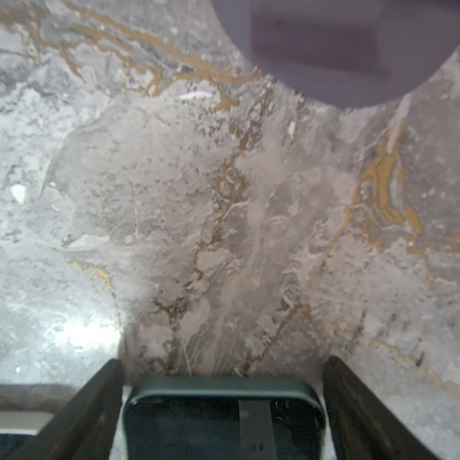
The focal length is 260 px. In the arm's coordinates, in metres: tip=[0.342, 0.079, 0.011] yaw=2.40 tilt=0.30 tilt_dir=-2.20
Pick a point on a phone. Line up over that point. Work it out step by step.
Phone: at (222, 422)
Going straight down, the gripper lands at: (219, 372)
Offset right in the image ≈ 0.002 m
Offset up in the image ≈ -0.012 m
Image right, in the arm's axes = (cos(yaw), sin(yaw)) = (cos(2.40), sin(2.40)) = (-0.737, 0.675)
Image up, in the arm's axes = (-sin(yaw), cos(yaw)) = (-0.675, -0.737)
Move = offset right × image right + offset up × image up = 0.002 × (-0.737, 0.675) + (-0.012) × (-0.675, -0.737) = (0.007, 0.010) m
Goal = tip + move = (0.342, 0.079) + (0.007, 0.010) = (0.349, 0.089) m
Distance to move = √(0.007² + 0.010²) = 0.012 m
Already lined up (within 0.02 m)? 0.012 < 0.02, so yes
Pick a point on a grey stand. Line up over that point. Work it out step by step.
Grey stand: at (330, 52)
Going straight down, the gripper lands at: (219, 372)
Offset right in the image ≈ 0.033 m
Offset up in the image ≈ 0.100 m
Image right, in the arm's axes = (cos(yaw), sin(yaw)) = (cos(2.40), sin(2.40)) = (-0.737, 0.675)
Image up, in the arm's axes = (-sin(yaw), cos(yaw)) = (-0.675, -0.737)
Move = offset right × image right + offset up × image up = 0.033 × (-0.737, 0.675) + 0.100 × (-0.675, -0.737) = (-0.092, -0.051) m
Goal = tip + move = (0.342, 0.079) + (-0.092, -0.051) = (0.250, 0.028) m
Distance to move = √((-0.092)² + (-0.051)²) = 0.105 m
Already lined up (within 0.02 m)? 0.105 ≥ 0.02, so no
